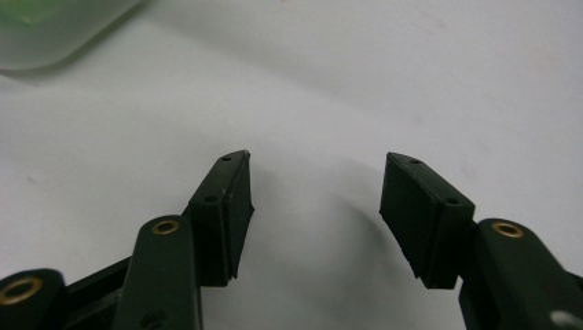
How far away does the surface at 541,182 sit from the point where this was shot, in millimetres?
About 137 mm
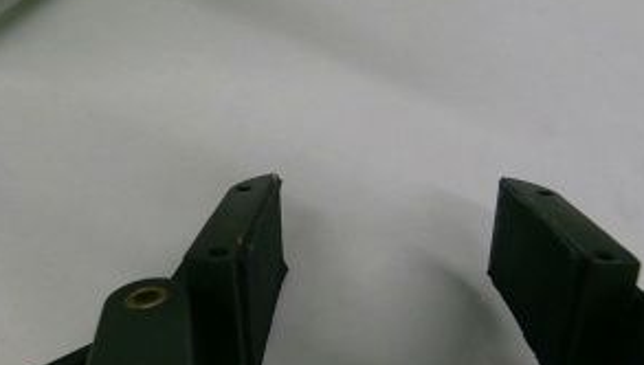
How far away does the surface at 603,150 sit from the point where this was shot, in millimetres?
About 141 mm
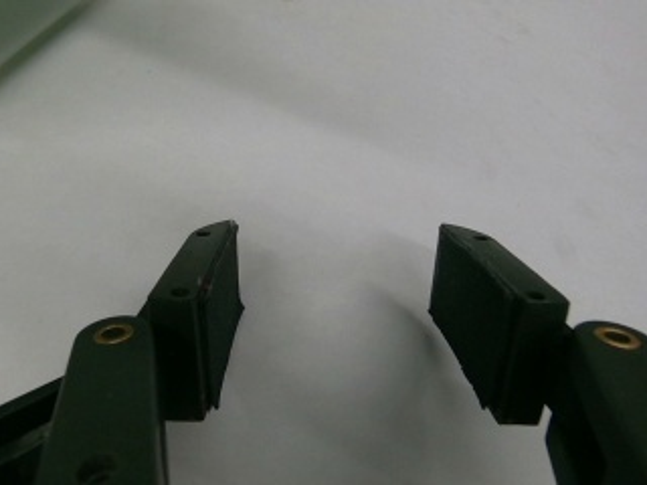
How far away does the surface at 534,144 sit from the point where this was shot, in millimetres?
About 157 mm
